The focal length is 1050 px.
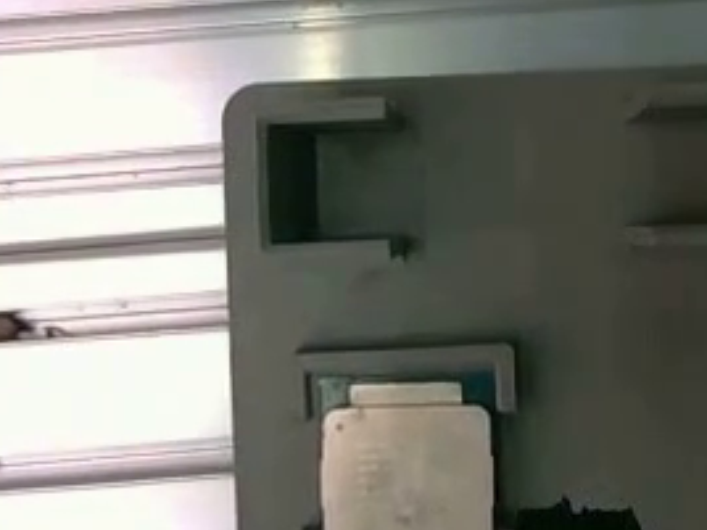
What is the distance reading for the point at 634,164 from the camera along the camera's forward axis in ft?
0.89

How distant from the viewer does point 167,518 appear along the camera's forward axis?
300 mm

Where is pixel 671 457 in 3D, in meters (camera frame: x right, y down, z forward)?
(0.085, 0.051, 0.275)

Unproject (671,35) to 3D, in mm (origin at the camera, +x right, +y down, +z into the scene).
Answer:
(87, -63, 273)

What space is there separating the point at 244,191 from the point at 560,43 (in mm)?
94

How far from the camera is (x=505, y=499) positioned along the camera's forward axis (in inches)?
10.92

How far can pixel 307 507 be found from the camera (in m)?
0.29

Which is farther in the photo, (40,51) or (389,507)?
(40,51)

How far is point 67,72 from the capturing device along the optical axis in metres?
0.29

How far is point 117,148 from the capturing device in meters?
0.29

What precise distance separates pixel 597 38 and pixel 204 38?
0.11 metres

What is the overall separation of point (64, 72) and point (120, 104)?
0.058ft

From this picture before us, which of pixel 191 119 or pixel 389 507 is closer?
pixel 389 507

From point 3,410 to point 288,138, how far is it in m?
0.11

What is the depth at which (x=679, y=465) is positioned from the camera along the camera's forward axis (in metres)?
0.28

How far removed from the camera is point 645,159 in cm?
27.0

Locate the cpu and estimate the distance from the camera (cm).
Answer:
(404, 478), 27.0 cm

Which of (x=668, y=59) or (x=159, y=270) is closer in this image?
(x=668, y=59)
